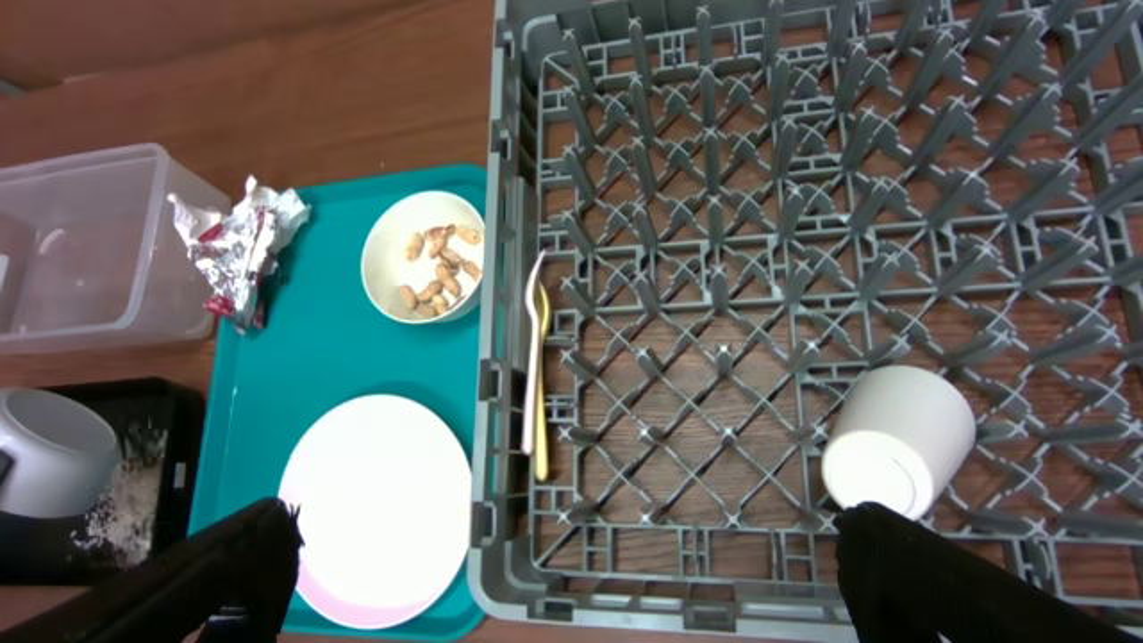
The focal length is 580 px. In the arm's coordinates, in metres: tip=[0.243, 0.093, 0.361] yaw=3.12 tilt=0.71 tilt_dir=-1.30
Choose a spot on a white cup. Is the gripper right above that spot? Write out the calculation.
White cup: pixel (901, 443)
Going straight down, the gripper lands at: (682, 479)
Offset right in the picture ≈ 0.121 m
Offset up in the picture ≈ 0.022 m
Picture right, in the arm's axes = (cos(yaw), sin(yaw)) = (cos(3.12), sin(3.12)) = (-1.000, 0.022)
Picture up, in the arm's axes = (-sin(yaw), cos(yaw)) = (-0.022, -1.000)
Move = offset right × picture right + offset up × picture up = 0.121 × (-1.000, 0.022) + 0.022 × (-0.022, -1.000) = (-0.121, -0.019) m
Goal = tip + move = (0.243, 0.093) + (-0.121, -0.019) = (0.122, 0.074) m
Distance to move = √((-0.121)² + (-0.019)²) = 0.122 m
Lined up (within 0.02 m)? 0.122 ≥ 0.02, so no
